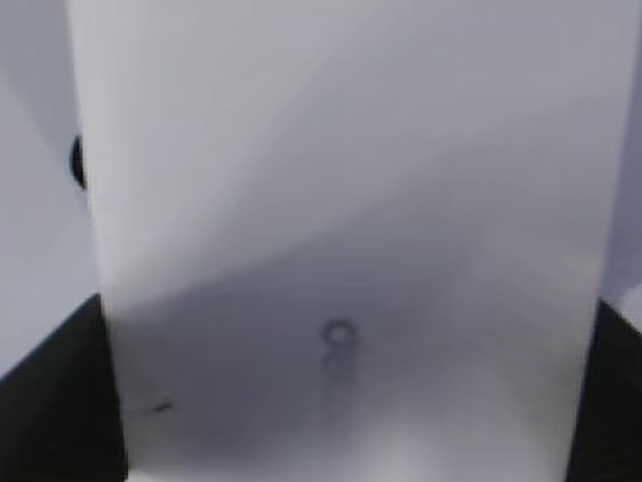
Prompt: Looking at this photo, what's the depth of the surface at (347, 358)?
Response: Estimated at 4.1 in.

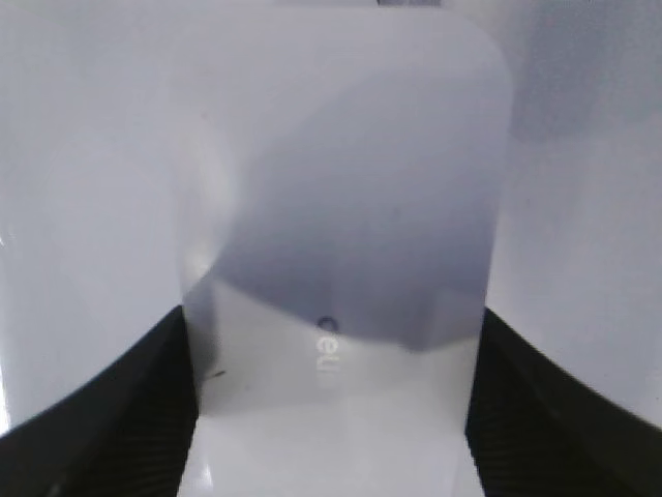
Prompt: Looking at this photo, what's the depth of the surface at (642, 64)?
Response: Estimated at 9.2 in.

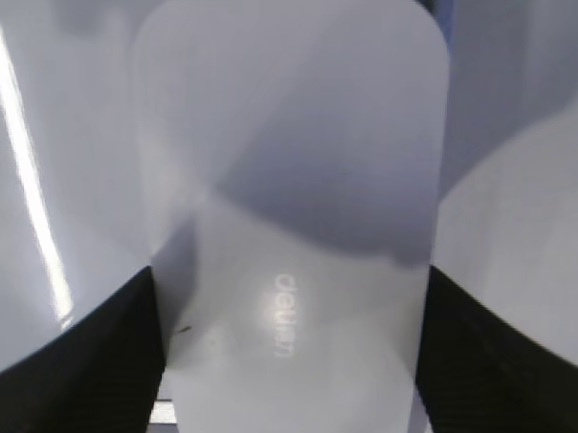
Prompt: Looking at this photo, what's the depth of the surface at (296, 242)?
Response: Estimated at 3.8 in.

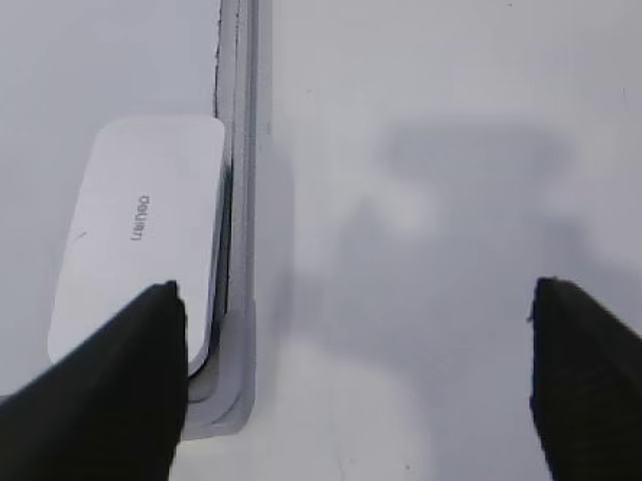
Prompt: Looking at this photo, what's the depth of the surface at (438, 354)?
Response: Estimated at 12.8 in.

